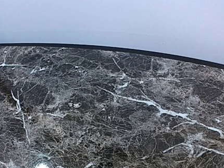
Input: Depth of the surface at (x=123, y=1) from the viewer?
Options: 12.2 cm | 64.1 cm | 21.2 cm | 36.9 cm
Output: 36.9 cm
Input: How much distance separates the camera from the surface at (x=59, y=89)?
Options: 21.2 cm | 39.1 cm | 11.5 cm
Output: 39.1 cm
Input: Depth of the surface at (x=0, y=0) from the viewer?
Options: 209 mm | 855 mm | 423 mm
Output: 423 mm
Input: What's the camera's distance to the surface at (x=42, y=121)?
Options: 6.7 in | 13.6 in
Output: 13.6 in
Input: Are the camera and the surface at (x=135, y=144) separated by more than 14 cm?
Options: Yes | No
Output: Yes
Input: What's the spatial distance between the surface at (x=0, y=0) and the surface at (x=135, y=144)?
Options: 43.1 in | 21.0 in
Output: 21.0 in
